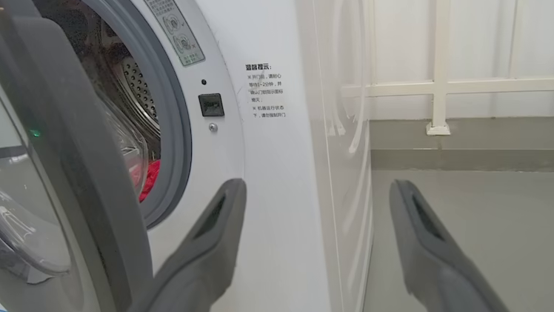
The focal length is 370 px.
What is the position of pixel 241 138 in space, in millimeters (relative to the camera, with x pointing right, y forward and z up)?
(-35, 356, 16)

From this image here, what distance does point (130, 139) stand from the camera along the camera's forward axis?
49.1cm

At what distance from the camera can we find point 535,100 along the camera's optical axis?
1198 mm

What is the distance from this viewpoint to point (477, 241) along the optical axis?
31.51 inches

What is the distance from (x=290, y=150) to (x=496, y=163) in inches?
38.66

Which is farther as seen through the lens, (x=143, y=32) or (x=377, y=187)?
(x=377, y=187)

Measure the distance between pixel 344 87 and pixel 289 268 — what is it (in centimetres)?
22.7

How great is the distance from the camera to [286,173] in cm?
33.6

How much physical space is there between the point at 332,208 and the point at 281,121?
0.425 ft

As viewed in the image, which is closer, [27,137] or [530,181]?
[27,137]

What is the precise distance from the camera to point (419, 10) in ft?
3.880

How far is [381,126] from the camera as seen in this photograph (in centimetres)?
132.3

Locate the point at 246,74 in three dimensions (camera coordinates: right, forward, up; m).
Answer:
(-0.026, 0.308, 0.068)

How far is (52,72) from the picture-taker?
194 mm

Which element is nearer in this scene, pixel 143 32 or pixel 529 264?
pixel 143 32

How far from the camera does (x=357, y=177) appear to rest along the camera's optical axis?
0.567 metres

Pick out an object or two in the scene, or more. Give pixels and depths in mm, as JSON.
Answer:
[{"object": "washing machine", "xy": [278, 12], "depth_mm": 278}]

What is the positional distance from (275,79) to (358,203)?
34.9cm
